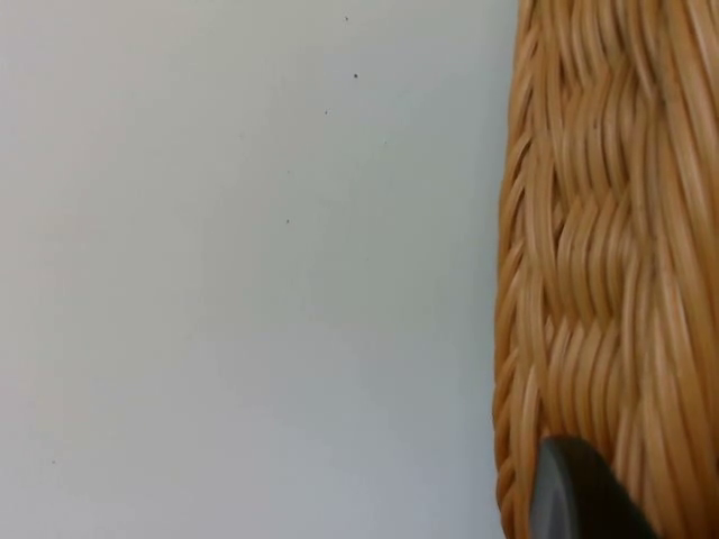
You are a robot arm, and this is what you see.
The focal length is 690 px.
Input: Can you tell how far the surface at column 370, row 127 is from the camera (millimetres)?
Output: Somewhere near 303 mm.
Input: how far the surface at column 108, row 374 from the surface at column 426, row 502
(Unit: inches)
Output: That's roughly 6.0 in.
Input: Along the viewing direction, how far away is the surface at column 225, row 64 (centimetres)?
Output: I'd estimate 27.4 cm.
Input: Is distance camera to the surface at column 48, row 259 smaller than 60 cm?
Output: yes
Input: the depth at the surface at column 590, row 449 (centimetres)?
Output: Somewhere near 13.2 cm.
